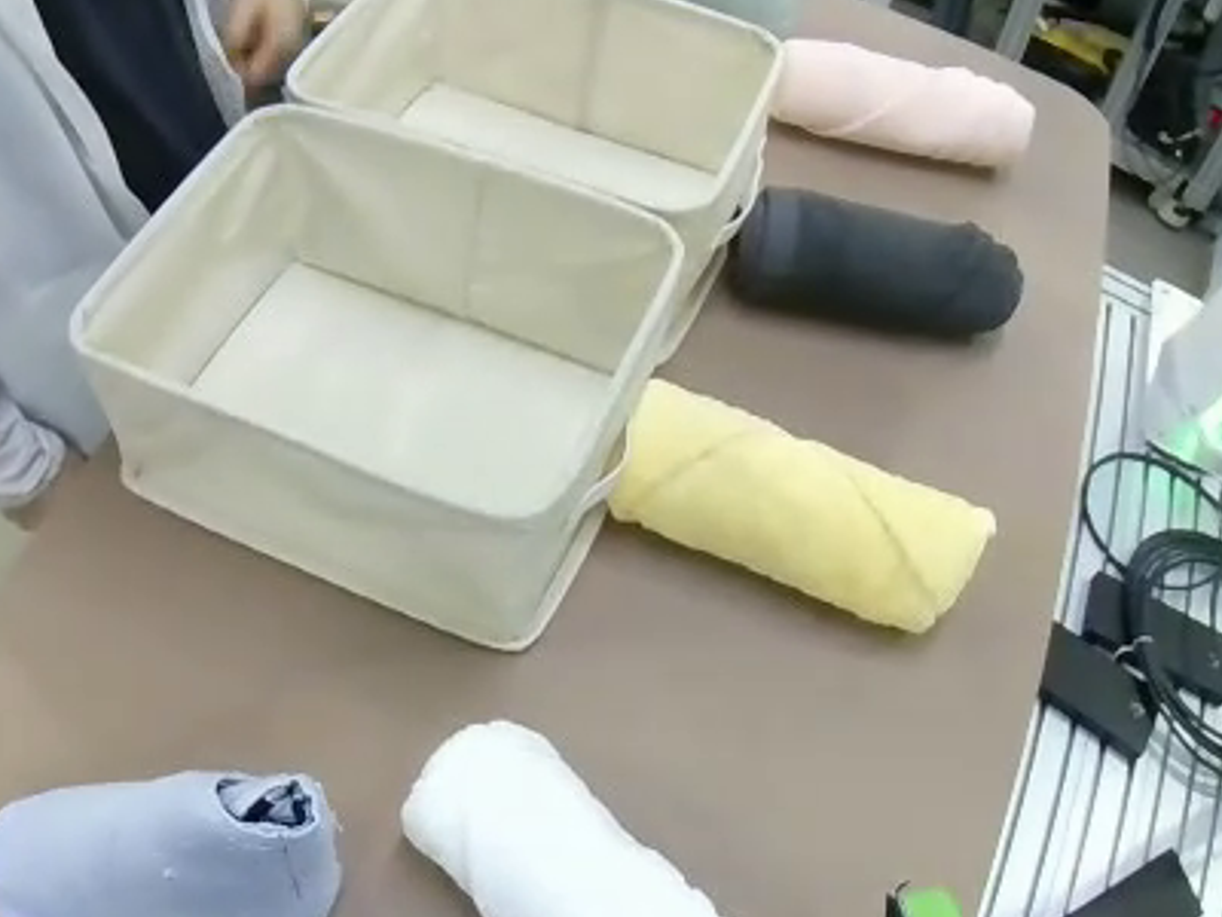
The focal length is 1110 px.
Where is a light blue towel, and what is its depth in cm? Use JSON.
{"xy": [184, 863], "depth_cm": 42.3}
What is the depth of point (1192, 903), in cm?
67.6
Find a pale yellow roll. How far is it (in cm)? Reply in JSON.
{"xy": [756, 496], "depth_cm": 59.0}
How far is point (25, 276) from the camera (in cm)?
65.3
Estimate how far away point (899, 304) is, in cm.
69.3
